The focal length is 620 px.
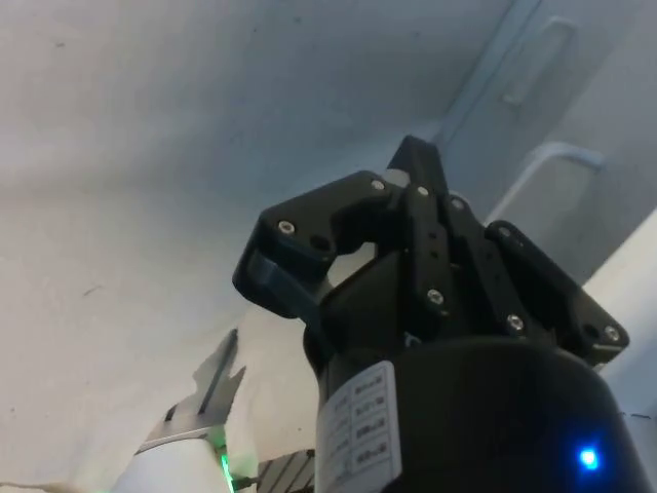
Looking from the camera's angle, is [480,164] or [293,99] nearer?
[293,99]

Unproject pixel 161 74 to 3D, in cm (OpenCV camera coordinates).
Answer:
(-10.5, -11.4, 39.1)

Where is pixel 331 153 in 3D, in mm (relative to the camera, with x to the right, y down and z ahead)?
(0, -85, 506)

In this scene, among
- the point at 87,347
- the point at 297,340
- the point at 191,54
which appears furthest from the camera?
the point at 297,340

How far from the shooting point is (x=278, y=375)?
74.9 cm

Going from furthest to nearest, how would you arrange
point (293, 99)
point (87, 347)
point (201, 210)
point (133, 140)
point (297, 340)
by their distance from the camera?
point (297, 340), point (87, 347), point (201, 210), point (293, 99), point (133, 140)

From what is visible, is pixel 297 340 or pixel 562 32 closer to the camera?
pixel 562 32

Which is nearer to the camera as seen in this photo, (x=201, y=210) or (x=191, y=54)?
(x=191, y=54)

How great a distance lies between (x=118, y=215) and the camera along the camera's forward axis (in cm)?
46.0

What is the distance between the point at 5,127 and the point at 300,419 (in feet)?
1.996

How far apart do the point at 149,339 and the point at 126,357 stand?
0.030 meters

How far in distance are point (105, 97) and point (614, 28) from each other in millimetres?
329

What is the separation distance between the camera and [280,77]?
1.420ft

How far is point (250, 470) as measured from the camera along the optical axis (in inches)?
32.40

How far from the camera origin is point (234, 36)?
1.295 ft

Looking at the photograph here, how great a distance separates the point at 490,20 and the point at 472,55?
3.0 cm

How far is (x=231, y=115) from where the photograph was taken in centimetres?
43.8

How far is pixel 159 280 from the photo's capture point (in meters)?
0.530

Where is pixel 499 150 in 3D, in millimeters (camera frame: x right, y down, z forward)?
(132, -84, 489)

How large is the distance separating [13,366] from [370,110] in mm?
365

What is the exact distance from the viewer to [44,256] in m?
0.458

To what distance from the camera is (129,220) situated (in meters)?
0.467

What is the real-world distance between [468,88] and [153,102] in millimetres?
255
